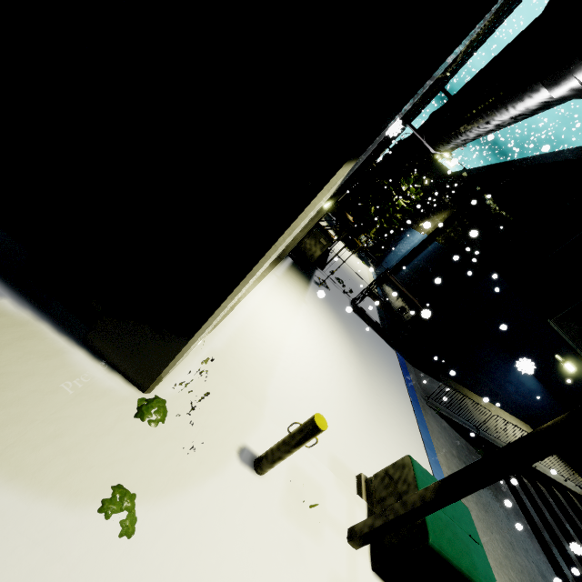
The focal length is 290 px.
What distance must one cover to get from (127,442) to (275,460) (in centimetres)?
168

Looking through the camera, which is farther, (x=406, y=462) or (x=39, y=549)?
(x=406, y=462)

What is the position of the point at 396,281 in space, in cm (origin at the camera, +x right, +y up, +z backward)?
(461, 42, -1277)

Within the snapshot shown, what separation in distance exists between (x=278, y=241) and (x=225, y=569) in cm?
311

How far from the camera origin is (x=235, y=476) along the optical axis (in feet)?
11.4

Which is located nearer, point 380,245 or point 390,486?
point 390,486

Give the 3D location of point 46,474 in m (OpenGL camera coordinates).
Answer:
(-1.99, -1.49, -2.37)

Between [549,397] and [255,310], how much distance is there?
14856mm

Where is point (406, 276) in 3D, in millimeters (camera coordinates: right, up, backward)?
(7869, 964, -19906)

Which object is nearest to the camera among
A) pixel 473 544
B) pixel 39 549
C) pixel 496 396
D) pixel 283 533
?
pixel 39 549

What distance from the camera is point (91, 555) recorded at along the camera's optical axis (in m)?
2.23

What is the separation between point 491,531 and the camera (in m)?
7.21

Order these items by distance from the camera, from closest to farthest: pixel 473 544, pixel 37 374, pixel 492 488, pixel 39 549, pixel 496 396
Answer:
1. pixel 39 549
2. pixel 37 374
3. pixel 473 544
4. pixel 492 488
5. pixel 496 396

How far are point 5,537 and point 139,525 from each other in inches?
35.7

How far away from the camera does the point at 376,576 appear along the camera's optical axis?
385 centimetres

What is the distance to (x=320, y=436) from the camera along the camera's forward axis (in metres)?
5.29

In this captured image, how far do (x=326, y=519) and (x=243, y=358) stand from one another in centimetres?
270

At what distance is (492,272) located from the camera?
11617 mm

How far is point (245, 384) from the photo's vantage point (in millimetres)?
4910

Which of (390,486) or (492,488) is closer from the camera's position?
(390,486)

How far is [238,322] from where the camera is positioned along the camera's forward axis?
6.07 metres

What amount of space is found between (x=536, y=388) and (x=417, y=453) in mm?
9836

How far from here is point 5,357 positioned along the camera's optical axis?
2730 millimetres
